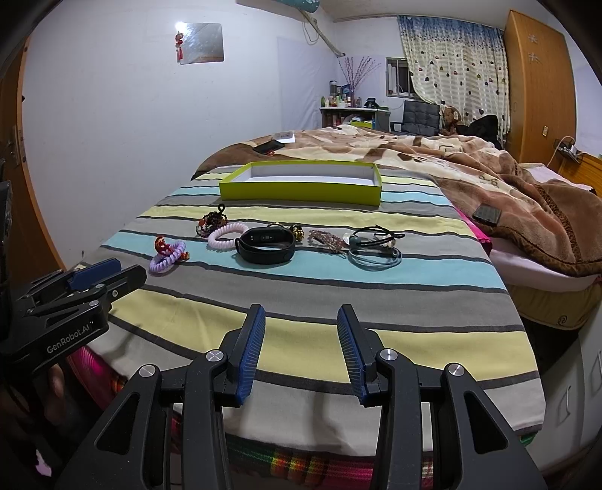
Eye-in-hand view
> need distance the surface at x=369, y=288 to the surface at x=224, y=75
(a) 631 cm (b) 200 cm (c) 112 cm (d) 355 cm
b
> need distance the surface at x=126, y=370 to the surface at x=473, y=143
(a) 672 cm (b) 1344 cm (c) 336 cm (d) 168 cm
d
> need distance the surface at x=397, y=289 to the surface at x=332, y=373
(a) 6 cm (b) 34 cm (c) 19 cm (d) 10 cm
d
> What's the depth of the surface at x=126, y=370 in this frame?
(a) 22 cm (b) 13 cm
b
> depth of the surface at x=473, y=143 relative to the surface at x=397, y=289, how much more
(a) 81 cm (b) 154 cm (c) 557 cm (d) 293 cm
a
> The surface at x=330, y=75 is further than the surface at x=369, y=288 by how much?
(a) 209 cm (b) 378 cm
a
